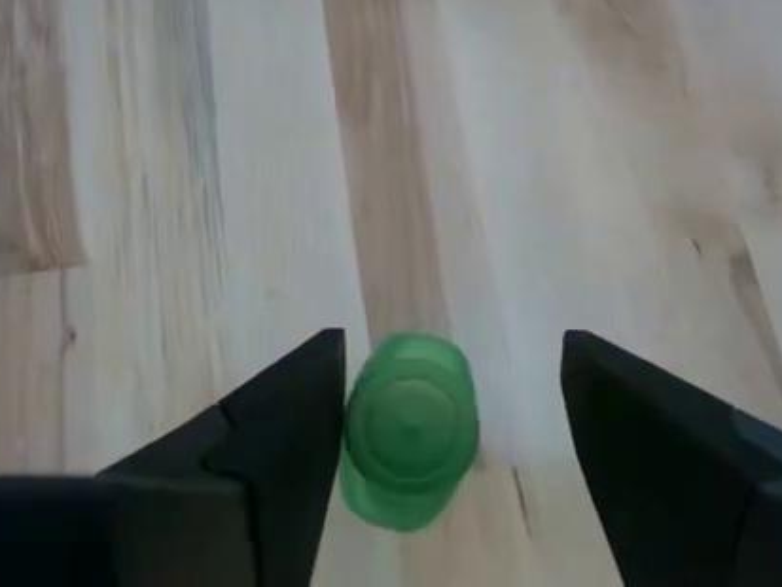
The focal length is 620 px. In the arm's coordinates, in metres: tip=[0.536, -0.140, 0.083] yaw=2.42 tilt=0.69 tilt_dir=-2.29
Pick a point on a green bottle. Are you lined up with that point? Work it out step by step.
Green bottle: pixel (409, 409)
Where the gripper would land if it went straight down: (458, 353)
Offset right in the picture ≈ -0.008 m
Offset up in the picture ≈ -0.010 m
Picture right, in the arm's axes = (cos(yaw), sin(yaw)) = (cos(2.42), sin(2.42)) = (-0.751, 0.661)
Picture up, in the arm's axes = (-sin(yaw), cos(yaw)) = (-0.661, -0.751)
Move = offset right × picture right + offset up × picture up = -0.008 × (-0.751, 0.661) + (-0.010) × (-0.661, -0.751) = (0.013, 0.002) m
Target = tip + move = (0.536, -0.140) + (0.013, 0.002) = (0.549, -0.138) m
Distance to move = √(0.013² + 0.002²) = 0.013 m
Lined up (within 0.02 m)? 0.013 < 0.02, so yes
